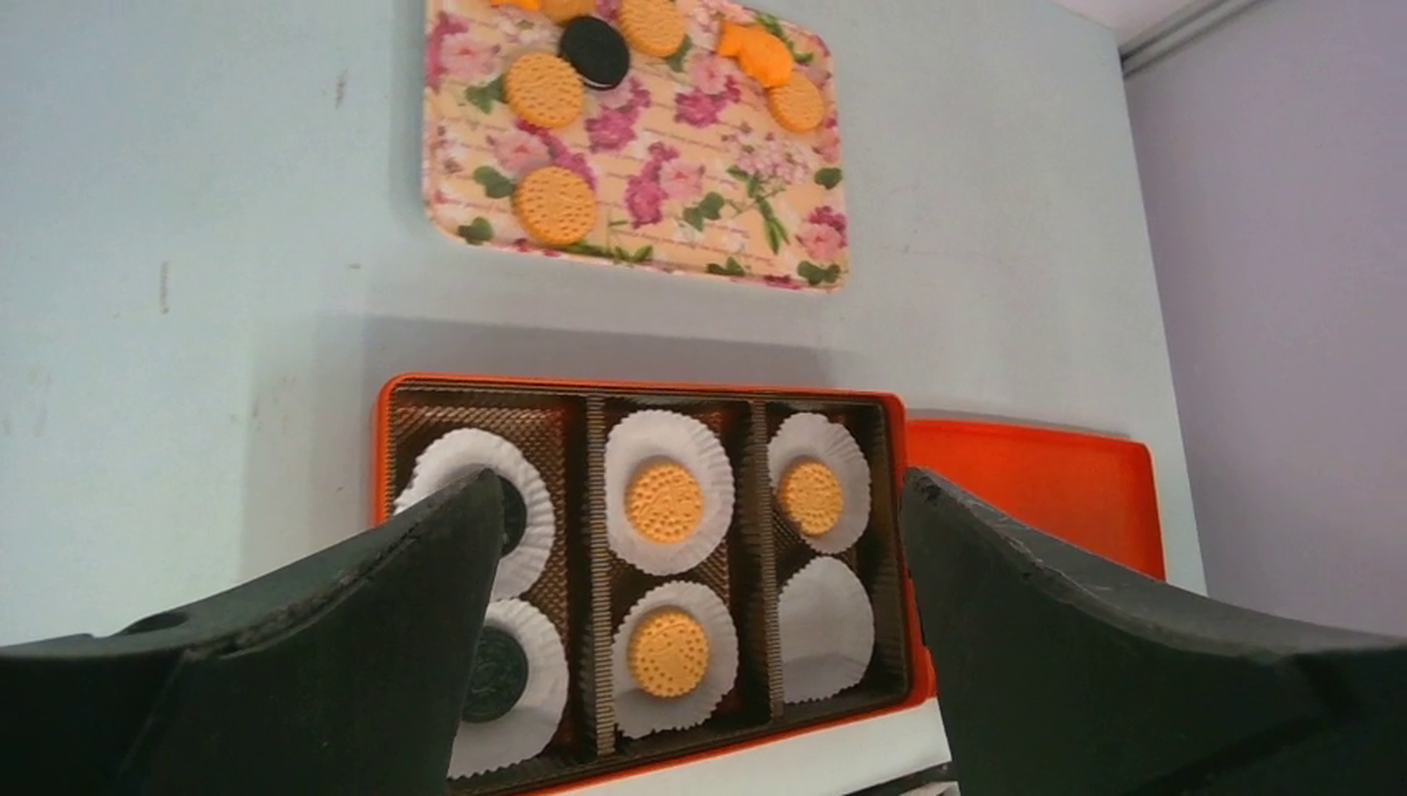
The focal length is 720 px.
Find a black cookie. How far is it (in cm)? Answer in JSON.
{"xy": [500, 659], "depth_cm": 36.6}
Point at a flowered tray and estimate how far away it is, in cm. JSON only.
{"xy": [720, 191], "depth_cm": 49.9}
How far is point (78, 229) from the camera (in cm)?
32.5
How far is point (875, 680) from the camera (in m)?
0.470
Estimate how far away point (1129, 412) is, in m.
0.697
